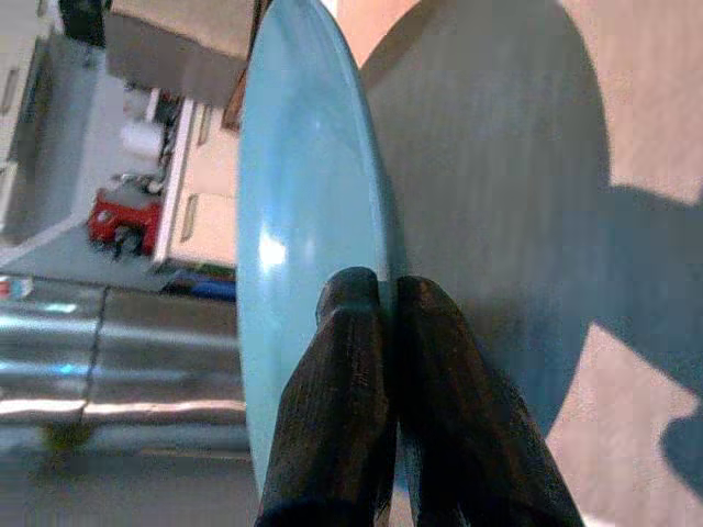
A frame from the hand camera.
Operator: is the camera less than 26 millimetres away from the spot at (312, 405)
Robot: No
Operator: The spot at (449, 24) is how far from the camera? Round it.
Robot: 7 inches
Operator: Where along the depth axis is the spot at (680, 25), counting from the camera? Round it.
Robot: 4 inches
